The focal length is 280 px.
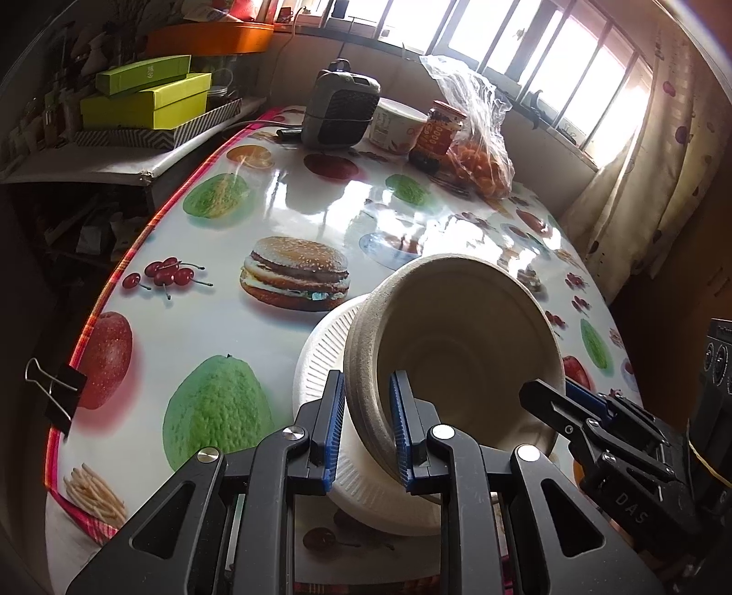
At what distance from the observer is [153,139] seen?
29.0 cm

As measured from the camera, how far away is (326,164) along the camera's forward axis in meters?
0.369

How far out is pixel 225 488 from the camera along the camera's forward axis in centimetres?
6.2

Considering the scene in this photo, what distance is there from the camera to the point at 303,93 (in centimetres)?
56.0

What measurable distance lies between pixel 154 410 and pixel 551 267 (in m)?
0.565

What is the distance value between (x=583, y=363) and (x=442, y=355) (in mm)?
281

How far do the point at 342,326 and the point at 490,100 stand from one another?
1.932 feet

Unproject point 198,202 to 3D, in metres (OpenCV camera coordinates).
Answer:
(-0.179, -0.113, 0.250)

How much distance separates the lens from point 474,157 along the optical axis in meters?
0.461

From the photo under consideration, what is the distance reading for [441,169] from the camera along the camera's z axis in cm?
49.5

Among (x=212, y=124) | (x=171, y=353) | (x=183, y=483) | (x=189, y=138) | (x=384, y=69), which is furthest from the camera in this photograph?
(x=384, y=69)

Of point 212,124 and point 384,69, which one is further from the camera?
point 384,69

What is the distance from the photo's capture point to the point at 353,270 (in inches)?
10.15

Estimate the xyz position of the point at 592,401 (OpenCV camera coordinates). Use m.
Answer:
(0.142, 0.058, 0.125)

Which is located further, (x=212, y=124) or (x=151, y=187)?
(x=212, y=124)

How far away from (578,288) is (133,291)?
634mm

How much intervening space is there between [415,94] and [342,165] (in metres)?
0.418

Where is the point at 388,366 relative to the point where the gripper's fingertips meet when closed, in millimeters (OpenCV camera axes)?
(14, -1, 25)

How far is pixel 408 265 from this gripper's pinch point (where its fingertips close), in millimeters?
60

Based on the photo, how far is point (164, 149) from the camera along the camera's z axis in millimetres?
306

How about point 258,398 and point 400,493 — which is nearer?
point 400,493

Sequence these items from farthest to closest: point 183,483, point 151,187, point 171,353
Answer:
point 151,187 → point 171,353 → point 183,483

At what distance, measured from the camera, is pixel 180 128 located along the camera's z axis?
0.972ft

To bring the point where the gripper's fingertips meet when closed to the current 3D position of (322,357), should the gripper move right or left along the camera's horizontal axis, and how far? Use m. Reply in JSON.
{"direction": "left", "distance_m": 0.025}

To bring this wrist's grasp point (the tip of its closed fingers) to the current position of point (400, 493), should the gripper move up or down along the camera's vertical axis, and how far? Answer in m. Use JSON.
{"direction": "down", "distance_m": 0.072}

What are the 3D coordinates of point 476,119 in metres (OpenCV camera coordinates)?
(0.226, -0.375, 0.439)

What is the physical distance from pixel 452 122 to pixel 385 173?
0.519ft
